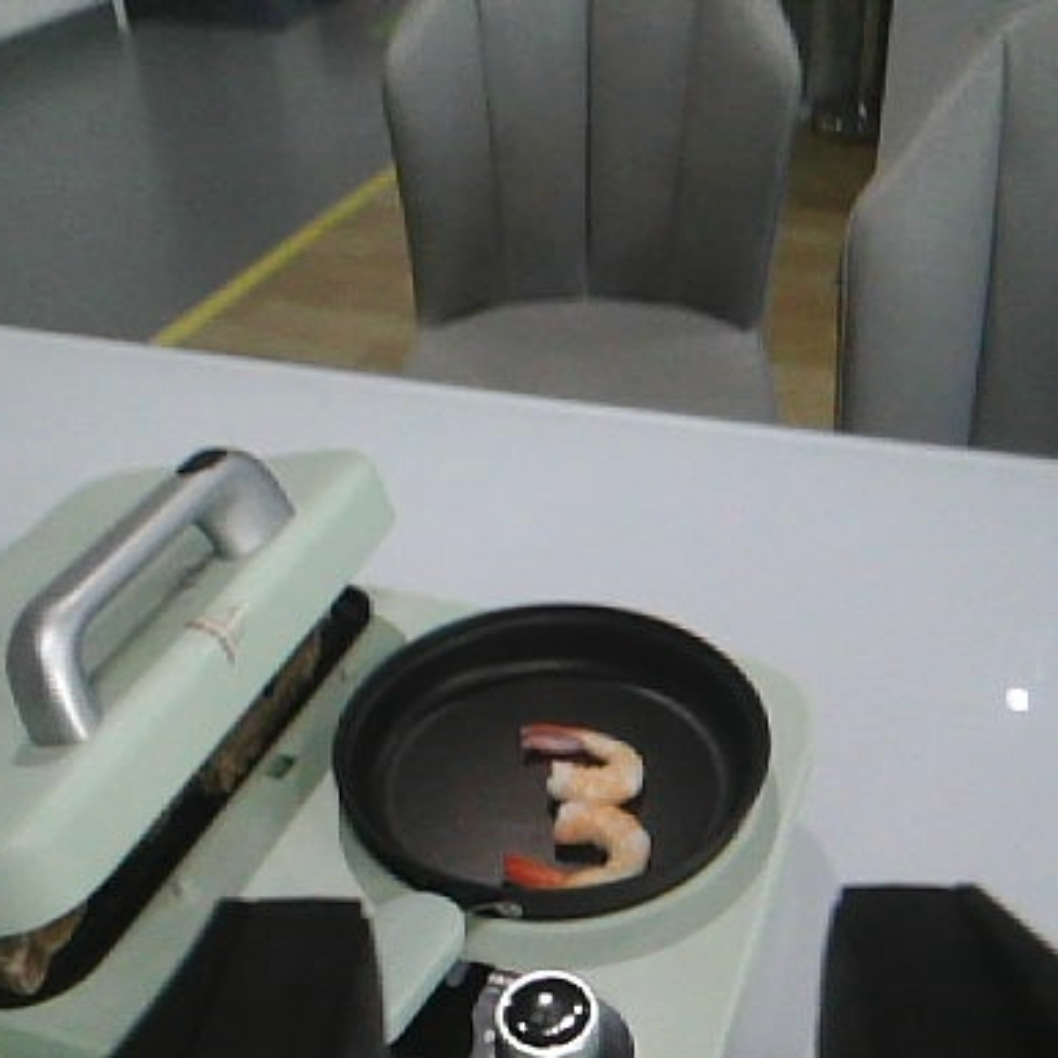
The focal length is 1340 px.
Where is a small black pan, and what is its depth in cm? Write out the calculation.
Pixel: (433, 777)
Edges: (334, 761), (766, 761)
Size in pixels = 766 - 334 = 432 px
Real size ≈ 16.0 cm
Distance = focal length · real size / size in pixels = 1340 · 16.0 / 432 = 49.6 cm
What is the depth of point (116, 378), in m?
0.941
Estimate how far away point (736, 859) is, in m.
0.474
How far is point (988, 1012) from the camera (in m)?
0.093
